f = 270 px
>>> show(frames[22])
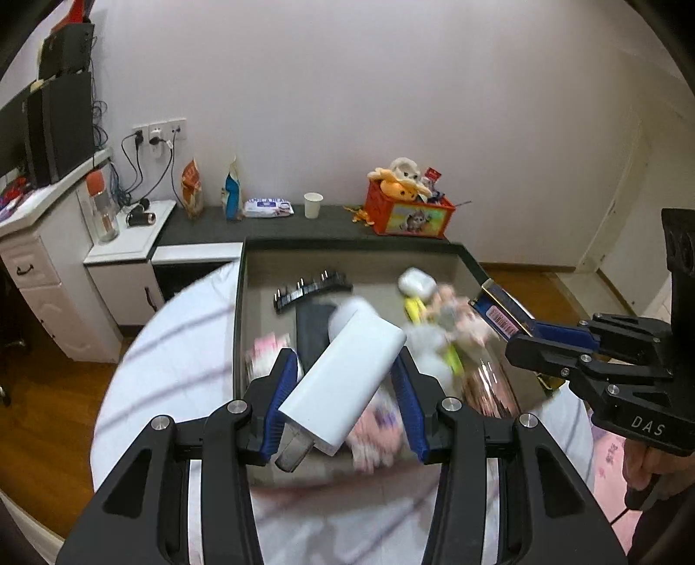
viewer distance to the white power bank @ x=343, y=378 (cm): 8.2
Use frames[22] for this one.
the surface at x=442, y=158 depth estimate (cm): 111.0
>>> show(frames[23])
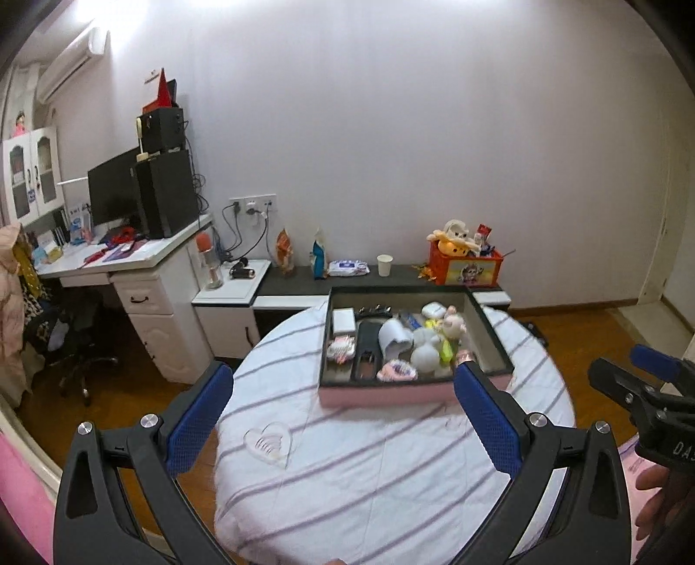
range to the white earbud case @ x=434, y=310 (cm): 49.5
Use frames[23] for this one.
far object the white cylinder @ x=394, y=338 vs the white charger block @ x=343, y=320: white charger block
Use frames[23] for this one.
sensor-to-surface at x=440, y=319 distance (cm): 48.4
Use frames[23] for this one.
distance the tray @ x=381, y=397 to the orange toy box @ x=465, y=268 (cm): 98.4
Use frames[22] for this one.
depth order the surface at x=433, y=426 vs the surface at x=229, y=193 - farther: surface at x=229, y=193
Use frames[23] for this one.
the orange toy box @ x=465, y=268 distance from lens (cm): 113.8
